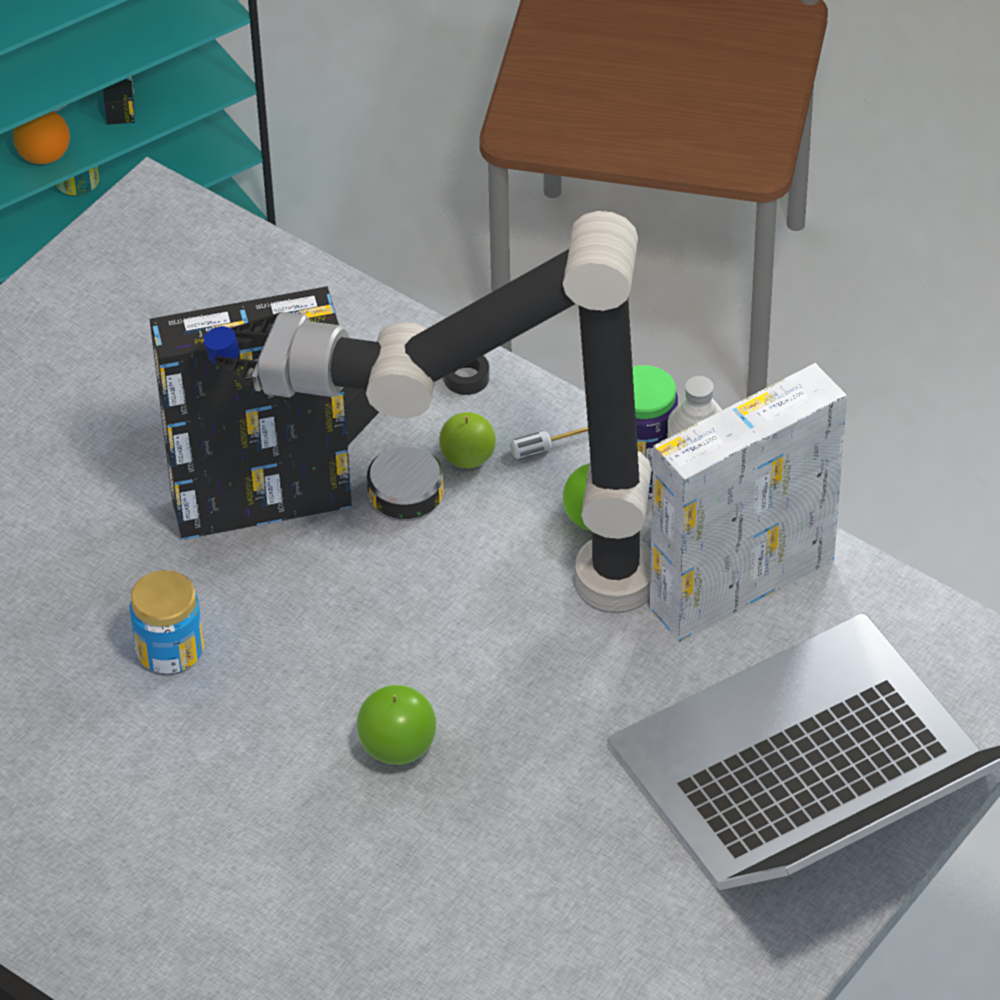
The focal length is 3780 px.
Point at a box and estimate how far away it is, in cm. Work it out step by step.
Pixel: (242, 431)
Opposite edges: (163, 429), (343, 396)
Size in the image = sqrt((343 - 163)**2 + (429 - 396)**2) = 183 px
Real size ~ 19.6 cm
Distance from the camera = focal length * real size / size in the image = 3780 * 19.6 / 183 = 404.9 cm
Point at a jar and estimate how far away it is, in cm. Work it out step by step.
Pixel: (166, 622)
Opposite edges: (160, 571), (172, 672)
Size in the image = sqrt((172 - 160)**2 + (672 - 571)**2) = 102 px
Real size ~ 11.1 cm
Distance from the camera = focal length * real size / size in the image = 3780 * 11.1 / 102 = 411.4 cm
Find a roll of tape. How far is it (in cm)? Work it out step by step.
Pixel: (472, 381)
Opposite edges: (451, 390), (488, 369)
Size in the image = sqrt((488 - 451)**2 + (390 - 369)**2) = 43 px
Real size ~ 4.9 cm
Distance from the camera = focal length * real size / size in the image = 3780 * 4.9 / 43 = 430.7 cm
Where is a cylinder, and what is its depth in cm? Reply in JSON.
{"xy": [221, 343], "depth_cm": 389.6}
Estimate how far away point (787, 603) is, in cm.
409.9
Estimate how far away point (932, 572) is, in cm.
534.4
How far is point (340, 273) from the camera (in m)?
4.434
